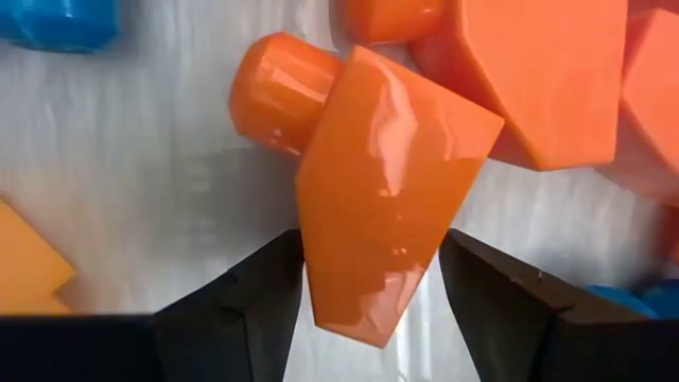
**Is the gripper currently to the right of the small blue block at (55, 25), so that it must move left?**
yes

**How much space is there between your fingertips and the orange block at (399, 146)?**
~1.8 in

